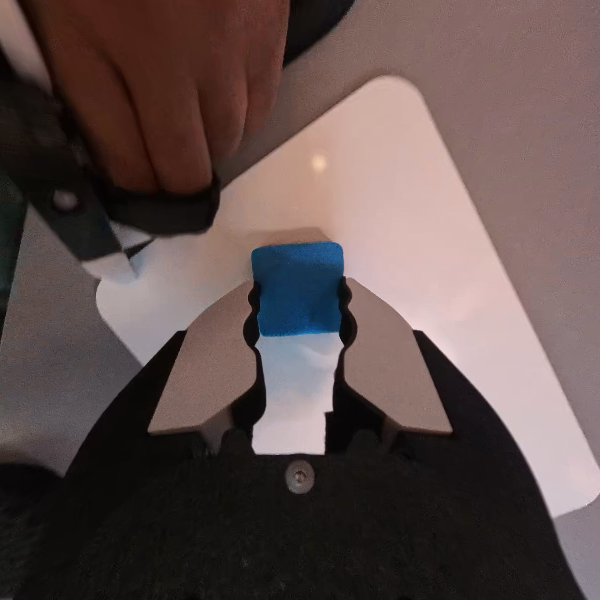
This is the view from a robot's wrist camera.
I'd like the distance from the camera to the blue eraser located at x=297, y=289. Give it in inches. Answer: 5.3 in.
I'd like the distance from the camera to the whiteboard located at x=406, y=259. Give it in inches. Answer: 6.0 in.
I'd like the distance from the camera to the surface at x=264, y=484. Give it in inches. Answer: 1.9 in.
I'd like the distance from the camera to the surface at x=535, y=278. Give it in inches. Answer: 6.0 in.
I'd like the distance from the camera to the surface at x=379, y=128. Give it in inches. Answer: 5.4 in.
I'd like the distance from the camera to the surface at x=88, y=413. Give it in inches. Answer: 7.4 in.
